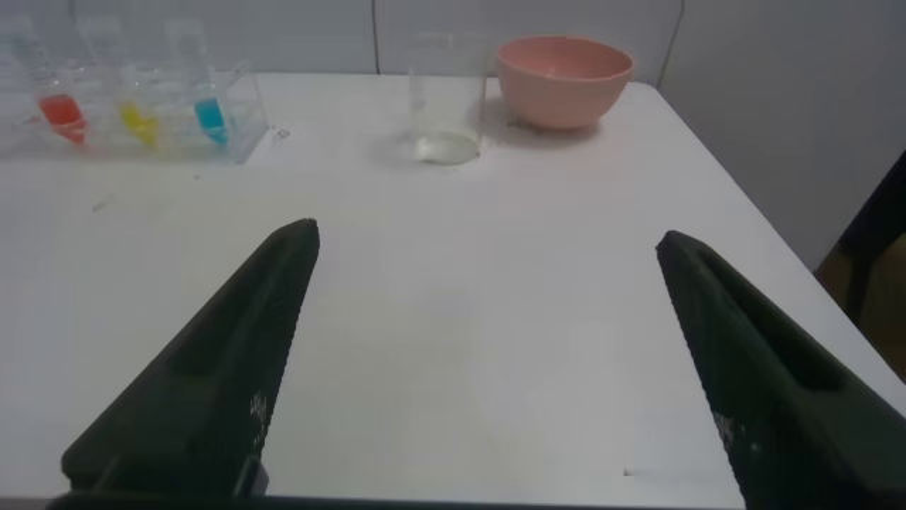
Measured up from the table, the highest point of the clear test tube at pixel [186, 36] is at 0.118 m.
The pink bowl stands 0.075 m high.
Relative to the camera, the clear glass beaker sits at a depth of 0.419 m.
